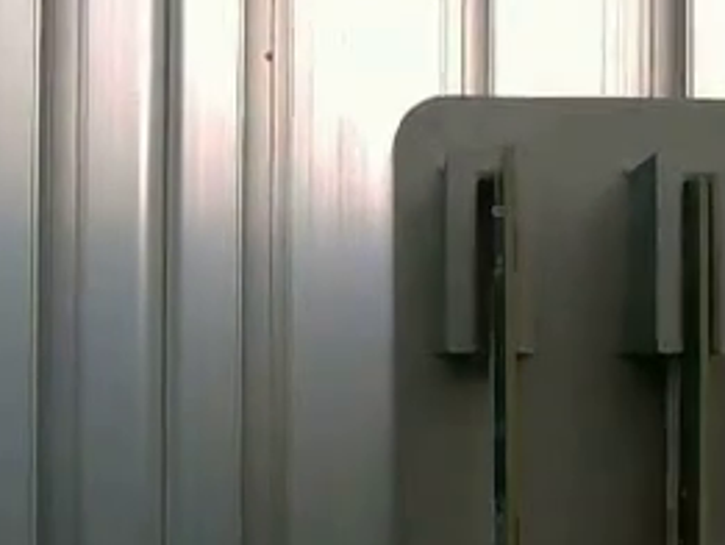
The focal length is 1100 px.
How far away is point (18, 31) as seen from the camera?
22.3cm

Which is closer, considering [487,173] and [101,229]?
[487,173]

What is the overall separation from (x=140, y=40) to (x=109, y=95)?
13 millimetres

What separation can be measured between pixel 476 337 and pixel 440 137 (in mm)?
42

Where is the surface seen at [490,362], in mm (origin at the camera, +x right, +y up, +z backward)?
(24, -17, -202)

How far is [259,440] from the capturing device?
21.6 cm

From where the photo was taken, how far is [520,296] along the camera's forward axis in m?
0.187

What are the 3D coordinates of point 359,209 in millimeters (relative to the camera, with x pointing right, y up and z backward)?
(0, 12, -217)

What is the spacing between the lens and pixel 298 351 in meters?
0.215

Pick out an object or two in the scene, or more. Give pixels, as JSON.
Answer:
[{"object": "ram", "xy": [504, 426]}]

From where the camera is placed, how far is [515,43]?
8.63 inches

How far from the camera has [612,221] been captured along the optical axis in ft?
0.685

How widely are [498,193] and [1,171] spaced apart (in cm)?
9.9

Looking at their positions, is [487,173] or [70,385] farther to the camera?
[70,385]

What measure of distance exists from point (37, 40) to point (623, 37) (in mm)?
116

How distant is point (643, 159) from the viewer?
0.690ft

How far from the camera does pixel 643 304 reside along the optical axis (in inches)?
7.70
